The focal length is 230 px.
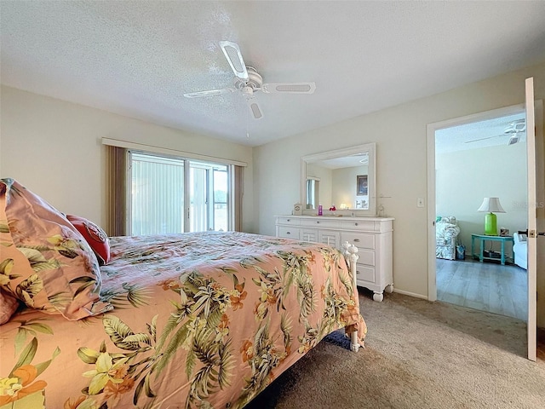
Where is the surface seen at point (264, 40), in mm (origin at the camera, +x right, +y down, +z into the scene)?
(-62, -1266, 1752)

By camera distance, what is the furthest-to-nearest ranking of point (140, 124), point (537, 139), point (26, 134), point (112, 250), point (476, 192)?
point (476, 192), point (140, 124), point (26, 134), point (537, 139), point (112, 250)

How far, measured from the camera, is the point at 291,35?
5.59 ft

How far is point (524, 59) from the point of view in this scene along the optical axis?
2004mm

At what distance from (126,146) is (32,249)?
3.00 meters

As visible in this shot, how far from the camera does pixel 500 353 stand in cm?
167

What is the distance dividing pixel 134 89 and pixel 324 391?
319cm

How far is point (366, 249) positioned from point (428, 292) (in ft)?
2.73

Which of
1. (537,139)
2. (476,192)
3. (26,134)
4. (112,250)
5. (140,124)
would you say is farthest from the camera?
(476,192)

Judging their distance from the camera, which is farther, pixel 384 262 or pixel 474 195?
pixel 474 195

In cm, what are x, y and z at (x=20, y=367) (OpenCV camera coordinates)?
(-63, 41, 57)

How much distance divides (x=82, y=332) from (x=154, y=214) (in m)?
3.25

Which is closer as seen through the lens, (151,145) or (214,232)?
(214,232)

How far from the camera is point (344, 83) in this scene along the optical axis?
2379 mm

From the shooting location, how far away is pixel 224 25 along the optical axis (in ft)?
5.33

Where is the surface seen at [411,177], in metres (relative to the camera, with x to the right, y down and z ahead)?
(1.73, -0.33, 2.82)

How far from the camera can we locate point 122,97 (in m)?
2.67

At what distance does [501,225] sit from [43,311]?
6.65 m

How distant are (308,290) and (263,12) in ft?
6.02

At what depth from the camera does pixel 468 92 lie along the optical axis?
244cm

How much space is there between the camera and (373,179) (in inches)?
124

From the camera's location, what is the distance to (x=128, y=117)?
10.7ft

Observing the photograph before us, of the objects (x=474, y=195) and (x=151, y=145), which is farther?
(x=474, y=195)
